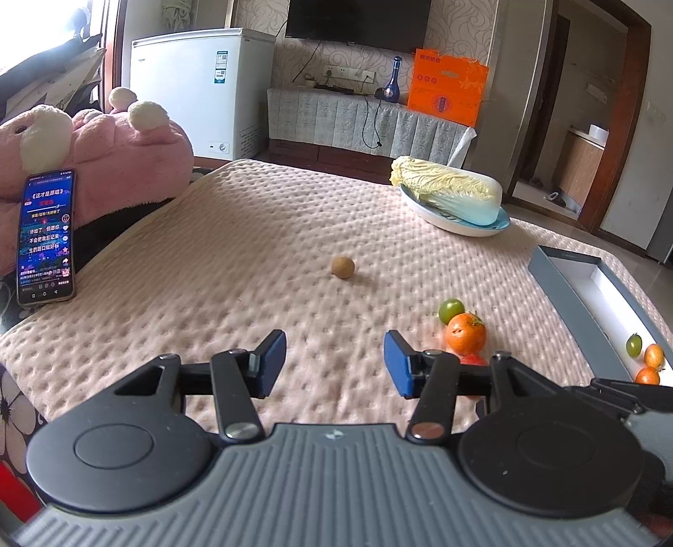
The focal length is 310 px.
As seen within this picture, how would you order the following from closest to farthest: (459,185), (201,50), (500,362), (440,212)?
(500,362)
(459,185)
(440,212)
(201,50)

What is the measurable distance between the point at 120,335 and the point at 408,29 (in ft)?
7.060

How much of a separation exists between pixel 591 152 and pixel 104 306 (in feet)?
11.705

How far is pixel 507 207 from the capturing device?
2108mm

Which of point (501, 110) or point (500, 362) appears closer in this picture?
point (500, 362)

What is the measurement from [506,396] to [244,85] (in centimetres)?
188.1

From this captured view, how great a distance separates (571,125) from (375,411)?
391.5cm

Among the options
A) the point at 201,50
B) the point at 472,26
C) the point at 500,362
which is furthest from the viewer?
the point at 472,26

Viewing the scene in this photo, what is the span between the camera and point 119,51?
133.7 centimetres

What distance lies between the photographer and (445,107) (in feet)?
4.986

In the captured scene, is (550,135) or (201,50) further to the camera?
(550,135)

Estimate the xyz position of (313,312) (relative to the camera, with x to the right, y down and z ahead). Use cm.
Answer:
(-2.1, 4.4, 28.7)

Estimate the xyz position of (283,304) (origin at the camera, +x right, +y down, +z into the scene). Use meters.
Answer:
(-0.049, 0.038, 0.291)

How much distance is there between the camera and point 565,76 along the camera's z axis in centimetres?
227.0

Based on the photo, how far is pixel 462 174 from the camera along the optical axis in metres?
0.471

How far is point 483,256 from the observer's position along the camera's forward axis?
423 mm

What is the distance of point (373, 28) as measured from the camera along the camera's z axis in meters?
1.592

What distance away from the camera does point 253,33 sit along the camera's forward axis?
137.4 centimetres

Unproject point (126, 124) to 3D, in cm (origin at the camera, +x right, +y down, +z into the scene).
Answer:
(-28.5, -19.0, 32.7)

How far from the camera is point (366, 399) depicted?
219mm

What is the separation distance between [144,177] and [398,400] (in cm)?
37.8

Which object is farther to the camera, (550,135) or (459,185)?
(550,135)

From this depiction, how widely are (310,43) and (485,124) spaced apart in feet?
4.370
